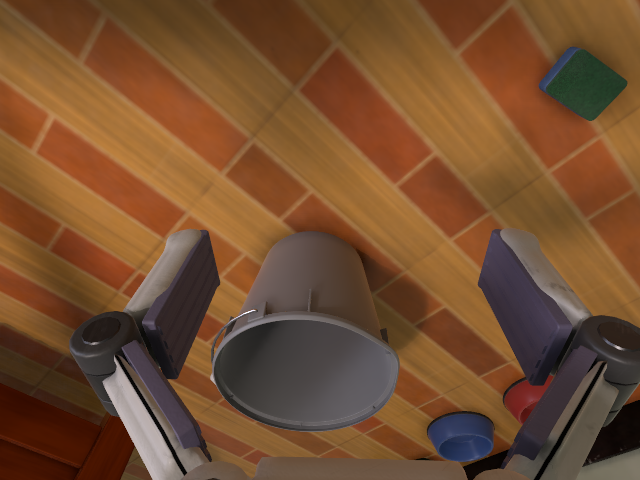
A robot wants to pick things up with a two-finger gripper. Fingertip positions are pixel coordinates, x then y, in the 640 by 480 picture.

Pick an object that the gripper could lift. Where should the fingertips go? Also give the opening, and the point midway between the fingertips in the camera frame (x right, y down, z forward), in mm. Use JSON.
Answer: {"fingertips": [[554, 110], [604, 54]], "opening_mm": 88, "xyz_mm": [381, -231, 554]}

